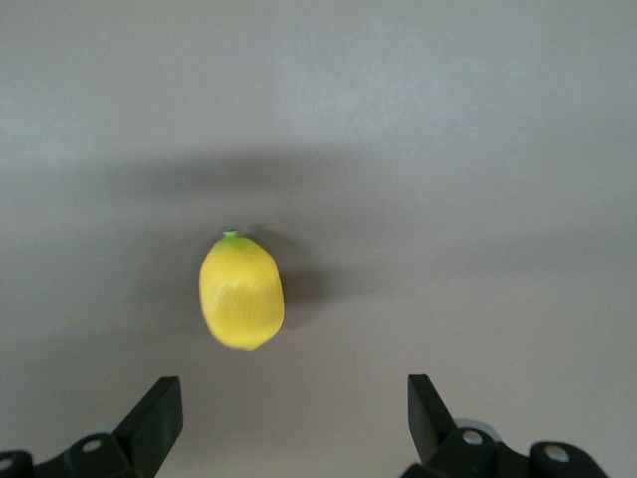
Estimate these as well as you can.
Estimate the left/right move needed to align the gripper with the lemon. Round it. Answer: About 5 cm to the left, I think.
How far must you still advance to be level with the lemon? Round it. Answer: About 11 cm along the axis.
